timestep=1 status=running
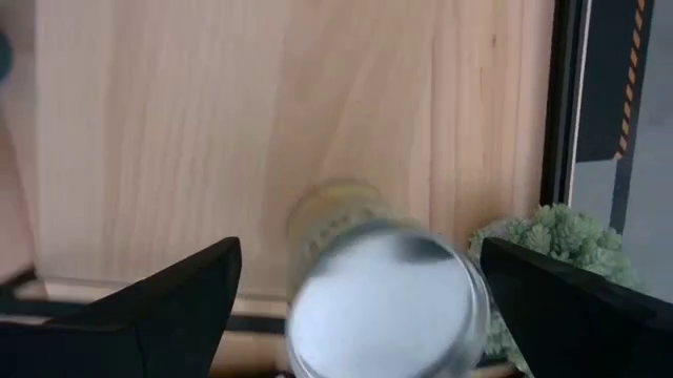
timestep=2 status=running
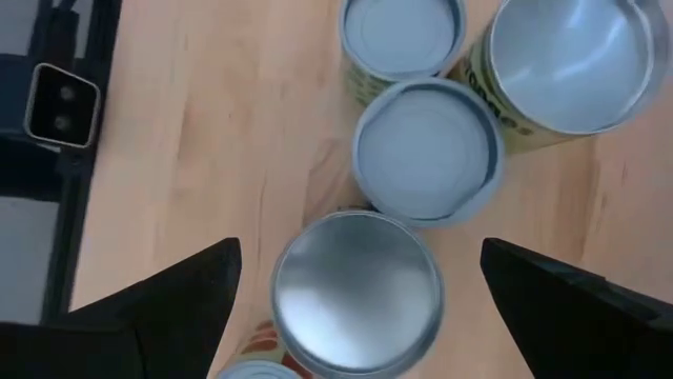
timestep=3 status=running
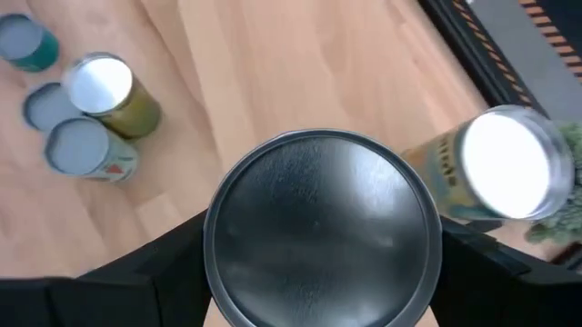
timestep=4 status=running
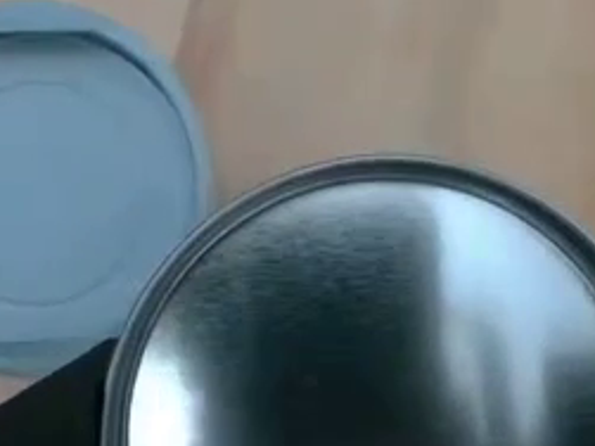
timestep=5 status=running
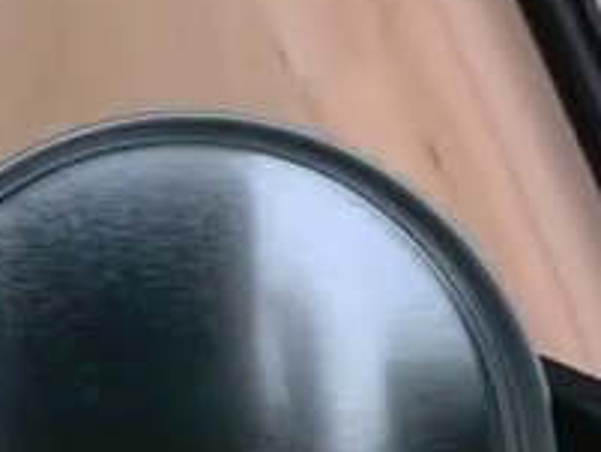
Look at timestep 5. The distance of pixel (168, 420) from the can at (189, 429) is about 0.002 meters.
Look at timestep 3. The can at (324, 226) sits 0.081 meters from the camera.
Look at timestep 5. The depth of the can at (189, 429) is 0.094 meters.
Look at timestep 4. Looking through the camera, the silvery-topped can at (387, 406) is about 0.092 meters away.
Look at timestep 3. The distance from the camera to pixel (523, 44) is 1.495 meters.
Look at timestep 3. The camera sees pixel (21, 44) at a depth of 0.366 meters.
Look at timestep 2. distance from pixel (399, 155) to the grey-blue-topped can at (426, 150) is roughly 0.012 meters
